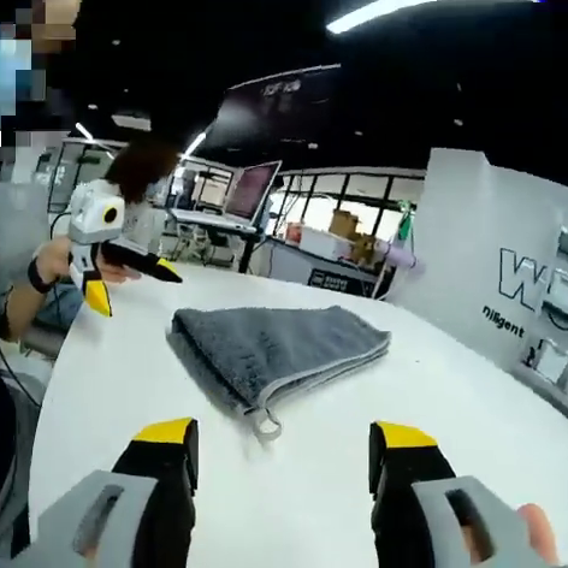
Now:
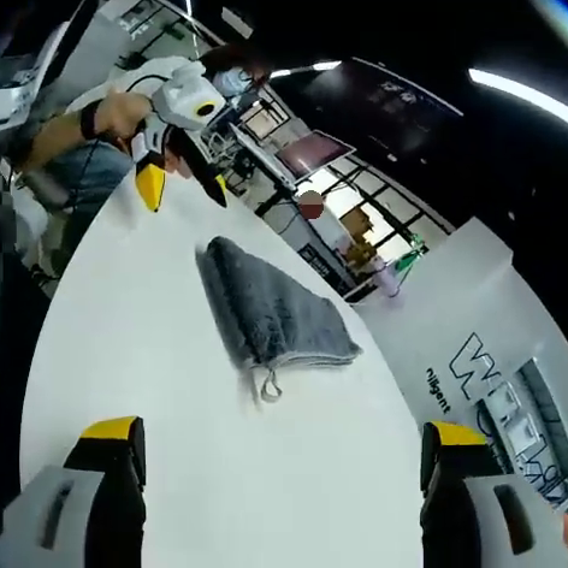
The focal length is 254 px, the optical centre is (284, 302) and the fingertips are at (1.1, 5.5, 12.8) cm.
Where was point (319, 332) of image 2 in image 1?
[327, 343]
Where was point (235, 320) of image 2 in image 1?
[212, 376]
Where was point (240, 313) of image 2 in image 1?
[214, 367]
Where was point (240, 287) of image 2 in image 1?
[205, 344]
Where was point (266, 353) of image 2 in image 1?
[250, 393]
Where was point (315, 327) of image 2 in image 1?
[320, 340]
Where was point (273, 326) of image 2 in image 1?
[252, 363]
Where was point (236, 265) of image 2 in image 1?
[196, 326]
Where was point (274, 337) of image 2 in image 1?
[253, 373]
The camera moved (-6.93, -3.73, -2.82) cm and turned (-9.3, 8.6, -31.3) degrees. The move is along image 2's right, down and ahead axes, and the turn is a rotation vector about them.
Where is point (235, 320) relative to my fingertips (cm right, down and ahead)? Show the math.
Match in image 1: (212, 376)
Lens distortion: small
Without the rotation = (212, 376) rotated by (9.3, -8.6, 31.3) degrees = (154, 278)
Disparity in x = 154 - 235 = -81 px
Pixels from centre = 154 - 284 = -130 px
Depth = (focal length * move right - pixels from centre * move ahead) / disparity = (254 * (-6.93) - (-130) * (-2.82)) / (-81) = (-1760.22 - 366.6) / (-81) = -2126.82 / (-81) = 26.3 cm
Right of the camera = (x - centre x) * depth / focal length = (235 - 284) * 26.3 / 254 = -5.1 cm
Down from the camera = (y - centre y) * depth / focal length = (320 - 302) * 26.3 / 254 = 1.9 cm
From the fingertips = (right, down, depth) - fingertips = (-5.1, 1.9, 26.3) - (1.1, 5.5, 12.8) = (-6.2, -3.6, 13.5) cm
Is that point where the fingertips would close? no
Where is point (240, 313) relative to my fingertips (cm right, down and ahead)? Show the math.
Match in image 1: (214, 367)
Lens distortion: small
Without the rotation = (214, 367) rotated by (9.3, -8.6, 31.3) degrees = (160, 271)
Disparity in x = 160 - 240 = -80 px
Pixels from centre = 160 - 284 = -124 px
Depth = (focal length * move right - pixels from centre * move ahead) / disparity = (254 * (-6.93) - (-124) * (-2.82)) / (-80) = (-1760.22 - 349.68) / (-80) = -2109.9 / (-80) = 26.4 cm
Right of the camera = (x - centre x) * depth / focal length = (240 - 284) * 26.4 / 254 = -4.6 cm
Down from the camera = (y - centre y) * depth / focal length = (313 - 302) * 26.4 / 254 = 1.1 cm
From the fingertips = (right, down, depth) - fingertips = (-4.6, 1.1, 26.4) - (1.1, 5.5, 12.8) = (-5.7, -4.4, 13.6) cm
Is that point where the fingertips would close? no
